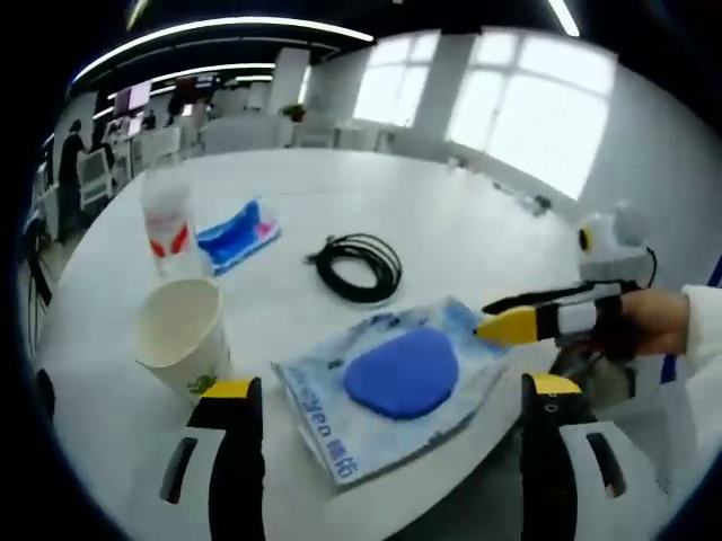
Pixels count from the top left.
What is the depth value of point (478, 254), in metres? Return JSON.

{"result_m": 0.446}

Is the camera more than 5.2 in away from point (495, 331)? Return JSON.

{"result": true}

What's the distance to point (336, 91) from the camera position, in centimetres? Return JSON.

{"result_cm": 375.5}

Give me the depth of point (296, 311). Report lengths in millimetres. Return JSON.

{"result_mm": 235}

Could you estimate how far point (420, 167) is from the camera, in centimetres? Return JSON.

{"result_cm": 111.9}

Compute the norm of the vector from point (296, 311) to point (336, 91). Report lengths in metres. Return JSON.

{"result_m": 5.286}

